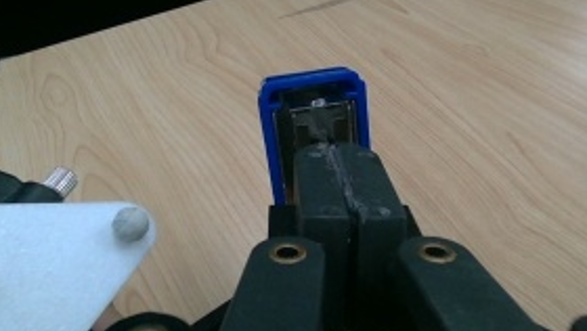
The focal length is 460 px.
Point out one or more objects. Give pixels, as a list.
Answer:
- raised blue lid (313,91)

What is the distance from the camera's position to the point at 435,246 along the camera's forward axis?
73 millimetres

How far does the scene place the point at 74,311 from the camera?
5.3 centimetres

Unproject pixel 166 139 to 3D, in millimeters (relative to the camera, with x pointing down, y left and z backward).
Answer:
(-16, 79, -284)

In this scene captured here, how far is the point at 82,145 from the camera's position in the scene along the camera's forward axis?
28.4cm

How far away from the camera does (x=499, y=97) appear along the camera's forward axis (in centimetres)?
29.5

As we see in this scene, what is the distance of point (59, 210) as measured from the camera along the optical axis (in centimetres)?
6.4

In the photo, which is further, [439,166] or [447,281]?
[439,166]

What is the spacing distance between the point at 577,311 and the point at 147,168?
226 mm

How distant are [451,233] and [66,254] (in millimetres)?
195

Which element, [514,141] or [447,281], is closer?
[447,281]

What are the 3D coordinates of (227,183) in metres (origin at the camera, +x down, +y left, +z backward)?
(0.010, 0.037, -0.255)

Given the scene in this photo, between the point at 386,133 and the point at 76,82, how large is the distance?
0.745 feet

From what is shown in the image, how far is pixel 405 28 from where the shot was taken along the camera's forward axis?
14.37 inches

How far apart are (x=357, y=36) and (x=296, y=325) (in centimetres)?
33.0

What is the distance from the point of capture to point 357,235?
77 mm

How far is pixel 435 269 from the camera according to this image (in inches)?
2.66
